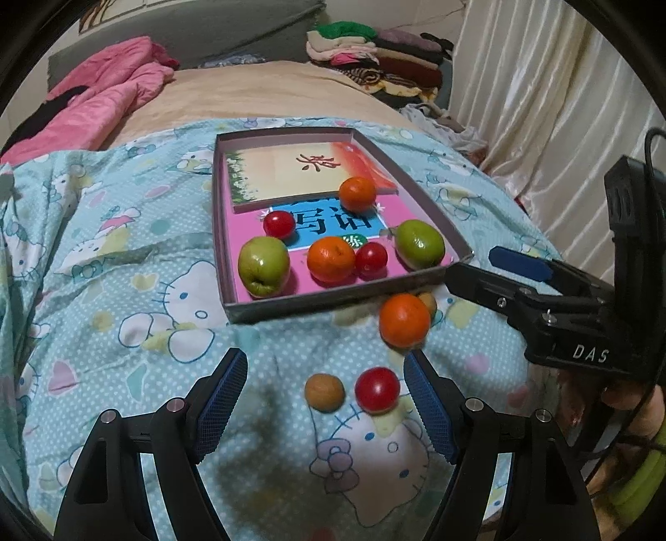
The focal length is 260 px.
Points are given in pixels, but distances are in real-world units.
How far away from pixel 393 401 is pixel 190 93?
970 mm

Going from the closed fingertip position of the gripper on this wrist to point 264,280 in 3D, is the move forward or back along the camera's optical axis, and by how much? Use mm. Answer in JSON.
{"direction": "forward", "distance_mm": 41}

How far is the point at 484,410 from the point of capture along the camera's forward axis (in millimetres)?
67

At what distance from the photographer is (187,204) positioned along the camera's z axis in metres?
0.239

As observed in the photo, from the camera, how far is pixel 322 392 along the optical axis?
0.496ft

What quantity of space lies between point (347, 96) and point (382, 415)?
0.860 meters

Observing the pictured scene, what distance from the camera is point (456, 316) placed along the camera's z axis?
0.723ft

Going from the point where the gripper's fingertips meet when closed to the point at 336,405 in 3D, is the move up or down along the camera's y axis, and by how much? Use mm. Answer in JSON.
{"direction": "down", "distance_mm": 44}

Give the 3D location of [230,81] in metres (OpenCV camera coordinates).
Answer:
(-0.376, -0.786, 0.706)

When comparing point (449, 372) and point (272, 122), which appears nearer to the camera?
point (449, 372)

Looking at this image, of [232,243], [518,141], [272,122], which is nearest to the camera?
[232,243]

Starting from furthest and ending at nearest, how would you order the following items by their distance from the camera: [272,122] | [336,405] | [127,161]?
[272,122] > [127,161] > [336,405]

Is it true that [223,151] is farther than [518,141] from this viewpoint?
No

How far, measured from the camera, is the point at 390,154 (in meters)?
0.396

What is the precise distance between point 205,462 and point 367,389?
0.369 ft

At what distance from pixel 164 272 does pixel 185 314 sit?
0.054 meters

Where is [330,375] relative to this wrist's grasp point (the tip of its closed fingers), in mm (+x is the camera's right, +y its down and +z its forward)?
(2, 25, 32)

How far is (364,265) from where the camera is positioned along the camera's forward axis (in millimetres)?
206

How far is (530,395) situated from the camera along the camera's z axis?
17.4 cm

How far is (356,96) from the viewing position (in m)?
0.691

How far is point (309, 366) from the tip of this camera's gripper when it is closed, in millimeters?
49

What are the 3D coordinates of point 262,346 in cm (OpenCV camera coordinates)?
(-4.4, 4.1, 16.6)

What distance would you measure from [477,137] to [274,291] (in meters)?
1.492

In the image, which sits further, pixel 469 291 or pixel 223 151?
pixel 223 151

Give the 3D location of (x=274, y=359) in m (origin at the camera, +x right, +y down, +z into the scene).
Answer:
(-0.036, 0.049, 0.164)

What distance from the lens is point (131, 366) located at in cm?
13.9
